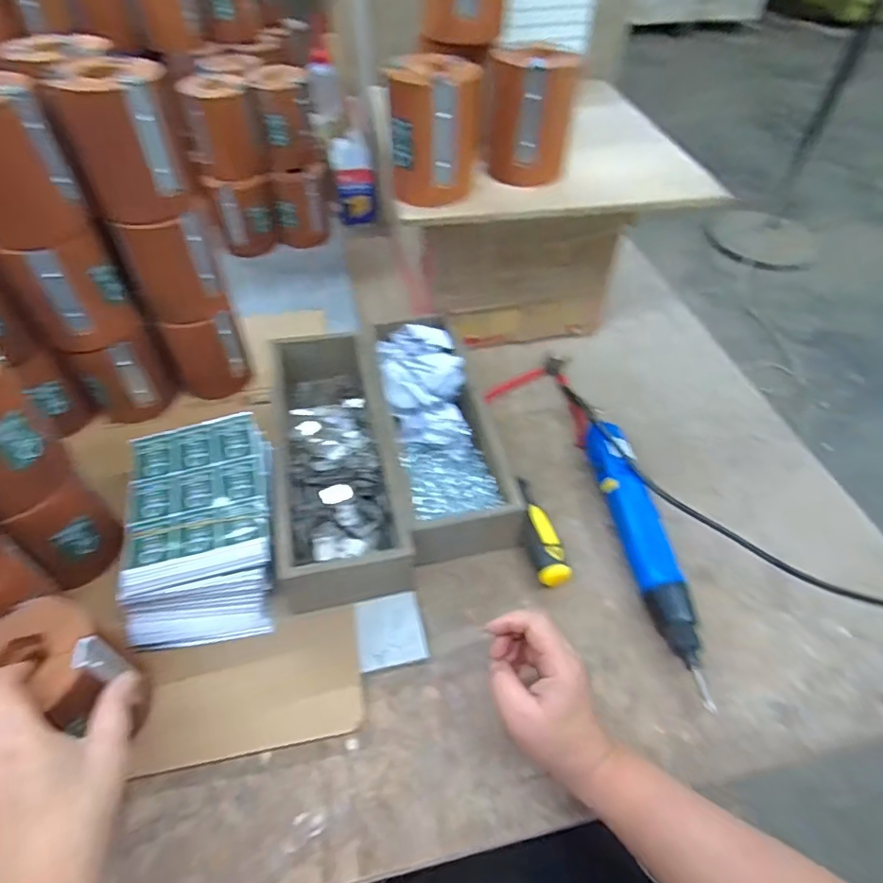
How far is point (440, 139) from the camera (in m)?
0.445
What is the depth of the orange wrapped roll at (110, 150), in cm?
44.7
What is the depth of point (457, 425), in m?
0.515
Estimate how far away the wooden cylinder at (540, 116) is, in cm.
51.0
